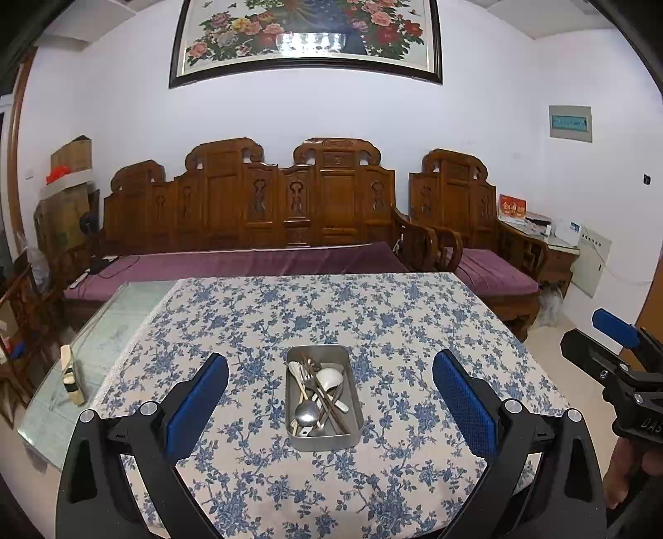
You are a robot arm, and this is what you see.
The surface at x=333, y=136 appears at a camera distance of 136 cm.
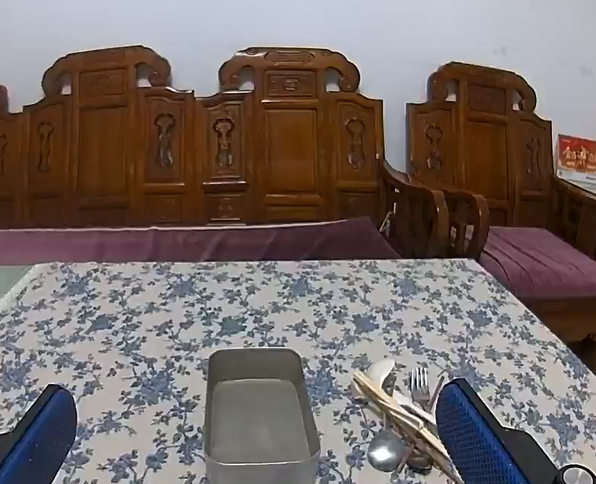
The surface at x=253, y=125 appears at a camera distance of 160 cm.
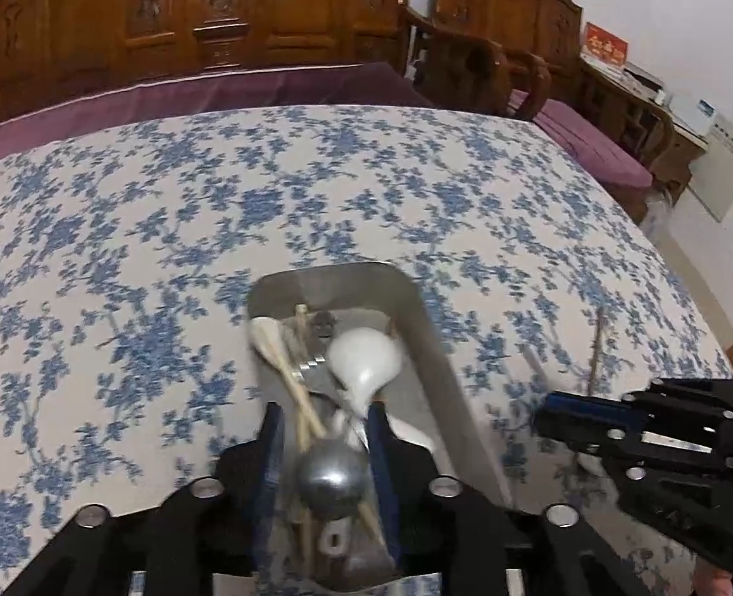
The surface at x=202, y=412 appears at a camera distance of 25 cm.
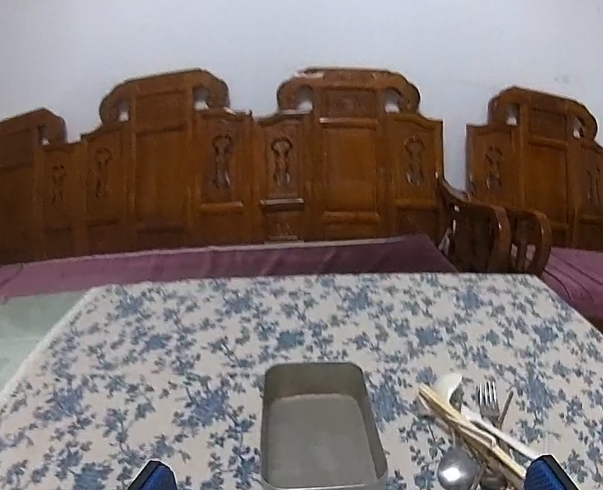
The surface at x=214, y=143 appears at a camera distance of 157 cm.
